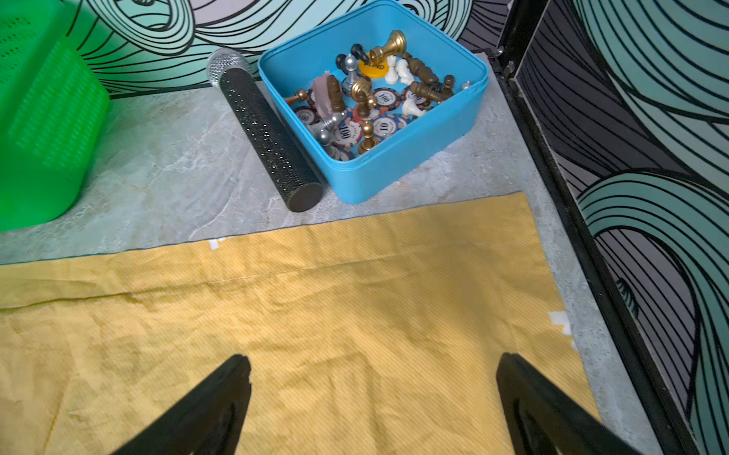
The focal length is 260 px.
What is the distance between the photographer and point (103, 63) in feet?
1.14

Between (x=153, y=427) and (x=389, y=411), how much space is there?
0.540ft

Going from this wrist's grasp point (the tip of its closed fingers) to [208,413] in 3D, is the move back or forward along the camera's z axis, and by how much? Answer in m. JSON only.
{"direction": "back", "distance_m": 0.020}

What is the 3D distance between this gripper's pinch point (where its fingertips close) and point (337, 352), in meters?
0.12

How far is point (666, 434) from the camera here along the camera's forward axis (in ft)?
0.61

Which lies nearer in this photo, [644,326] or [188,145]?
[644,326]

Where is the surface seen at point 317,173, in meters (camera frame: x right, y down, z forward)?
(-0.054, -0.052, 0.274)

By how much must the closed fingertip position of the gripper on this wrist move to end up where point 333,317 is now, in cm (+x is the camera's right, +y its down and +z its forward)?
(-3.0, 2.2, 12.1)

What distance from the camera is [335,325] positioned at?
0.21m

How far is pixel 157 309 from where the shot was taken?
22.9cm

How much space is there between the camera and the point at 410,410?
18.9cm

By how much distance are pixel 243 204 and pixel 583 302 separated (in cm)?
32.6

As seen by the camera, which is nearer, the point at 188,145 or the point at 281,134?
the point at 281,134

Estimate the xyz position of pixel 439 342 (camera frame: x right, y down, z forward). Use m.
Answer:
(0.058, 0.088, 0.206)

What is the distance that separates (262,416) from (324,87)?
285 mm

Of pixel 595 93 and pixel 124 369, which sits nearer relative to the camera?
pixel 124 369

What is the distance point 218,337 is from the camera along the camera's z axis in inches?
8.50

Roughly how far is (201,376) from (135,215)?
181 millimetres

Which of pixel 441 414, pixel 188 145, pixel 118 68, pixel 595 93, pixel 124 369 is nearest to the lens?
pixel 441 414

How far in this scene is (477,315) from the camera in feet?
0.70

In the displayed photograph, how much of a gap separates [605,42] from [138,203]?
0.51m

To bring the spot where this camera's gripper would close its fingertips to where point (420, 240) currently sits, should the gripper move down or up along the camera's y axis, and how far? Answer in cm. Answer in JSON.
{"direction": "up", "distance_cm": 3.8}

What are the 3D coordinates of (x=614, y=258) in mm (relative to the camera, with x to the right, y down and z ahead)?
(254, 32, 263)

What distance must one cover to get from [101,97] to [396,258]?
42.0 cm

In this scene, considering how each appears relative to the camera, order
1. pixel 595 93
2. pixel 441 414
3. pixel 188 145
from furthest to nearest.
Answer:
pixel 188 145 → pixel 595 93 → pixel 441 414

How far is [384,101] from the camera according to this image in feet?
1.00

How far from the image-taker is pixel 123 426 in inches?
7.66
